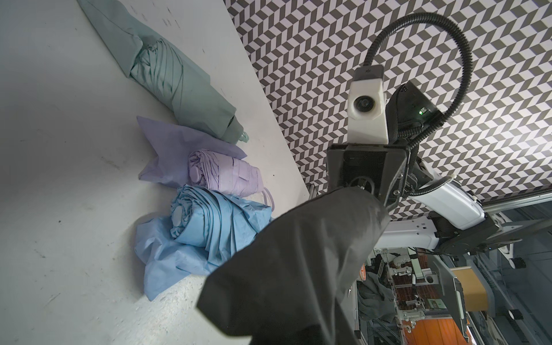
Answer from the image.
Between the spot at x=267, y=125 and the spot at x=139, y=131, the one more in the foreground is the spot at x=139, y=131.
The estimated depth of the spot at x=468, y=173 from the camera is 655 mm.
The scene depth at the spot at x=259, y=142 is 503 mm.
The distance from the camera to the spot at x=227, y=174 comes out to 306 mm.
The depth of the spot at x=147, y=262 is 195 mm.
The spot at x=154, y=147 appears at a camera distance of 231 mm.
